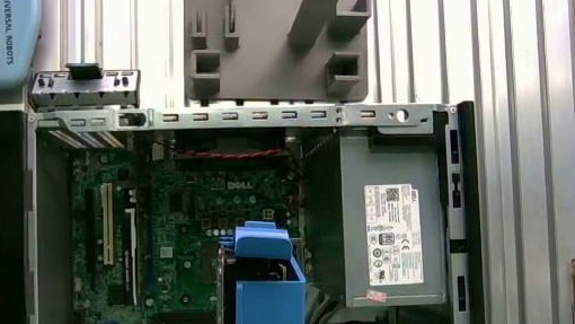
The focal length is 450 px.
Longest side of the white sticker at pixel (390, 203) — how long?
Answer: About 0.076 meters
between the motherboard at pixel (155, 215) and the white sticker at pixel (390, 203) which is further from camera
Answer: The motherboard
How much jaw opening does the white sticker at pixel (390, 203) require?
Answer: About 0.041 meters
